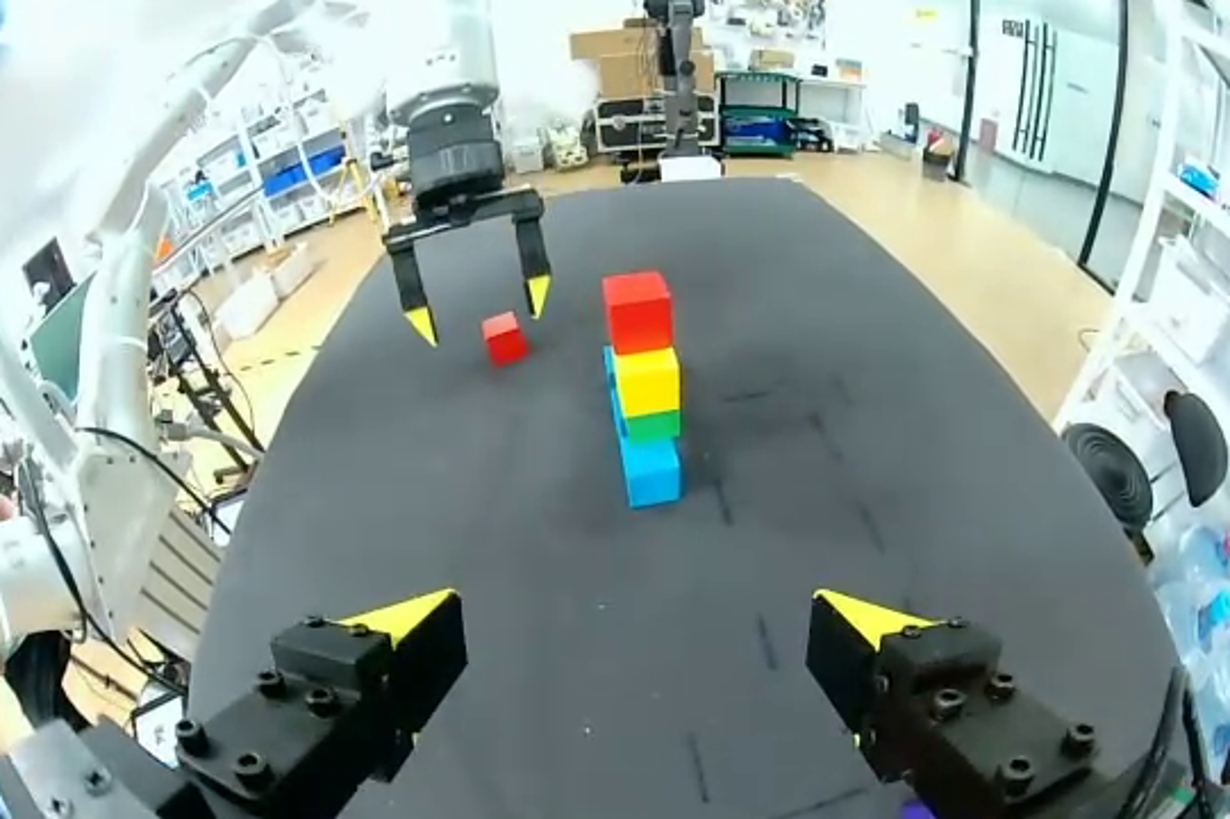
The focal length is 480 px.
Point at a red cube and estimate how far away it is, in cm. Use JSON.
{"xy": [635, 299], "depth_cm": 22.0}
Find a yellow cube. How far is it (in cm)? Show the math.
Pixel: (646, 376)
Edges: (644, 353), (654, 412)
Size in the image = sqrt((654 - 644)^2 + (412 - 353)^2) = 60 px
Real size: about 3.0 cm
Depth = focal length * real size / size in the image = 480 * 3.0 / 60 = 24.0 cm
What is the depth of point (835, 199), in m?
2.73
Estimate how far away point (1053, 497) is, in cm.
25.6
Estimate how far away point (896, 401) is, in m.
0.33
